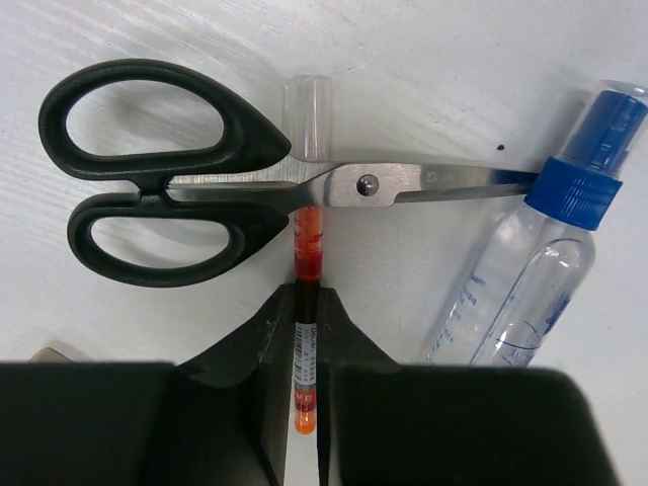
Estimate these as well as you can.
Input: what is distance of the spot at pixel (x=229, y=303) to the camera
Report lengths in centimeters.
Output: Close to 14.9 centimeters.
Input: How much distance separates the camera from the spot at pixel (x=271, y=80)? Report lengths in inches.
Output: 4.6 inches.
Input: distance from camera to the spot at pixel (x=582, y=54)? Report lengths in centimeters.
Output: It's roughly 12.1 centimeters from the lens.
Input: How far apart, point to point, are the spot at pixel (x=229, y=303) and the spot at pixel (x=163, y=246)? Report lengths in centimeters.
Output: I get 3.2 centimeters.
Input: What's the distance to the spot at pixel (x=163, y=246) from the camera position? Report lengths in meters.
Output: The camera is 0.137 meters from the spot at pixel (x=163, y=246).
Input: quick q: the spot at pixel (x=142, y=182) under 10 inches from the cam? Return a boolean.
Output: True
